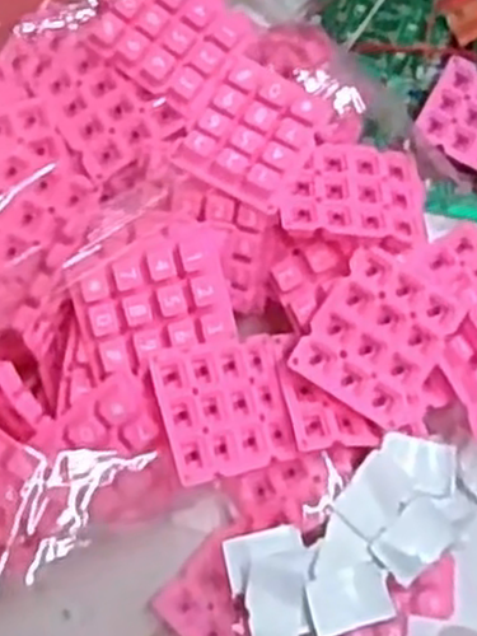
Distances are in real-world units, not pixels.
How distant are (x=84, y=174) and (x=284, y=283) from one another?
0.311 feet

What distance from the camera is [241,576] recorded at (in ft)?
1.245

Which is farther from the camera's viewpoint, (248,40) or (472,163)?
(472,163)

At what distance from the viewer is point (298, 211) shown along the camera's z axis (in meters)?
0.382

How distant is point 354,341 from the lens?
39.0 cm

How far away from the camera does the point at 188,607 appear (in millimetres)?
395

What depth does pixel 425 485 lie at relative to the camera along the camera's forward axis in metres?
0.388

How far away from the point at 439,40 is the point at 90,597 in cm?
30.7

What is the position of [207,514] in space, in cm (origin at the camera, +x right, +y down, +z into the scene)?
(-1.3, 8.0, 41.4)

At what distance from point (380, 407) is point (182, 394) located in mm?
81

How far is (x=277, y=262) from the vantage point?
0.400 metres

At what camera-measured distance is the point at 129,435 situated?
0.371 m

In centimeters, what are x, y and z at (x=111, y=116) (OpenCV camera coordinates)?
(-5.4, -8.5, 40.1)

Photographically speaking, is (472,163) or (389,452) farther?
(472,163)

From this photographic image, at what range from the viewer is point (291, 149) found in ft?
1.269

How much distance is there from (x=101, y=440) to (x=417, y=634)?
14.6cm

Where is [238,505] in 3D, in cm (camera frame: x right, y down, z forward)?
(0.0, 7.4, 40.2)

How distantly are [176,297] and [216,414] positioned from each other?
48 millimetres

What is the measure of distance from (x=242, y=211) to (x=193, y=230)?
0.069ft

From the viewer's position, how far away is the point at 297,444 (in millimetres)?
386
